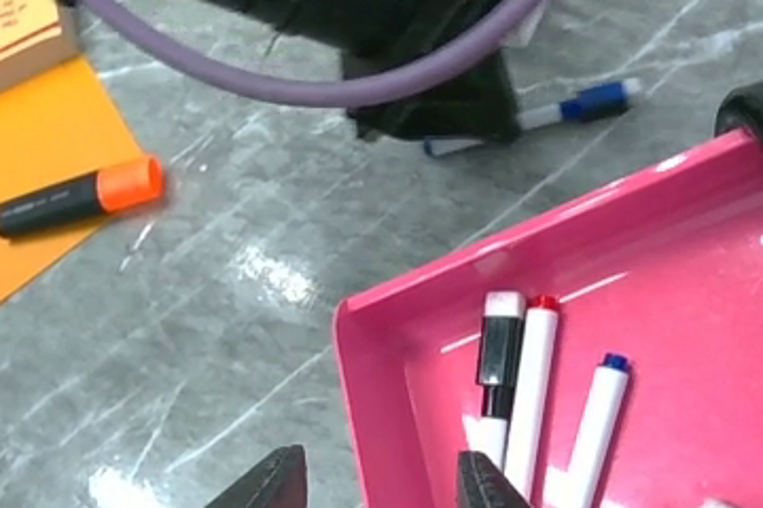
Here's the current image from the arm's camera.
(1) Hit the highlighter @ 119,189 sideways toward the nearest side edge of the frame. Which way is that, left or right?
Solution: left
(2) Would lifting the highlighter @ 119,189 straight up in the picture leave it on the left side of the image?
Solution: yes
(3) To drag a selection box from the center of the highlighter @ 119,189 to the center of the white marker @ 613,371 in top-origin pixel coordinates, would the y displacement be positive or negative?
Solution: positive
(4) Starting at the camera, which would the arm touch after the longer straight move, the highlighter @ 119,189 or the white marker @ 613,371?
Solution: the highlighter
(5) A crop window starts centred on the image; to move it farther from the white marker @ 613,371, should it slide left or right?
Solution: left
